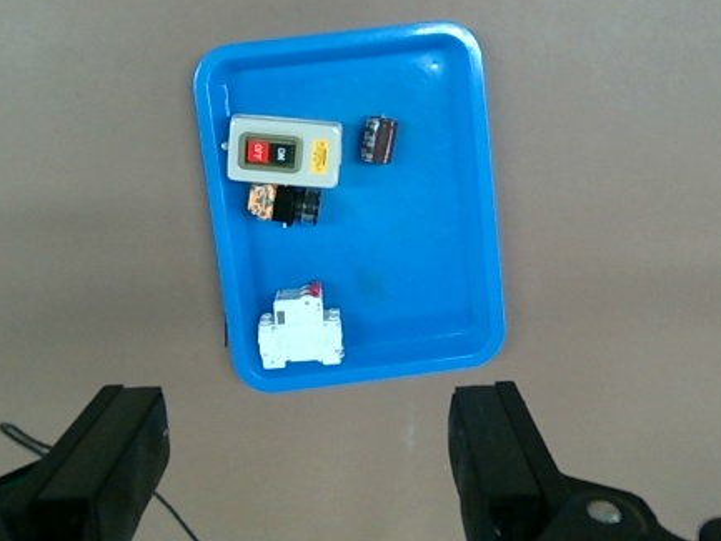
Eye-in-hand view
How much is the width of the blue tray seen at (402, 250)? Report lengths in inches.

10 inches

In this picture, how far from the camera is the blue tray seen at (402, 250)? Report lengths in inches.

25 inches

